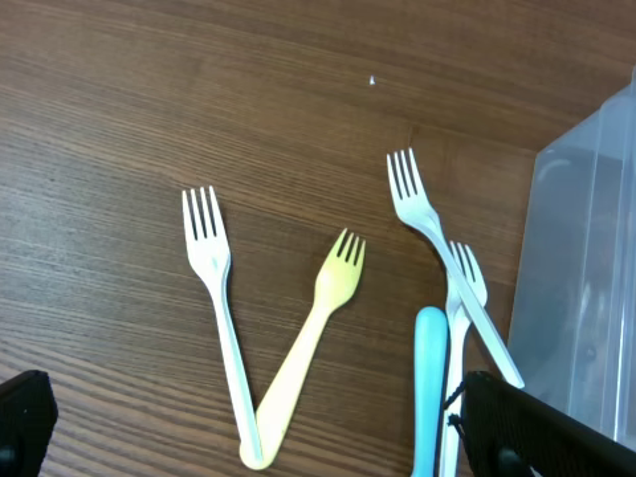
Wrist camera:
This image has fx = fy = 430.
Input: In pixel coordinates, is x of the yellow fork located at (337,280) minus x of the plain white fork located at (459,318) positive or negative?
Output: negative
Input: If a gripper meant to grasp the rightmost of the plain white fork located at (459,318) or the yellow fork located at (337,280) in the image slipped onto the other one, which did it end up grasping?
Output: the yellow fork
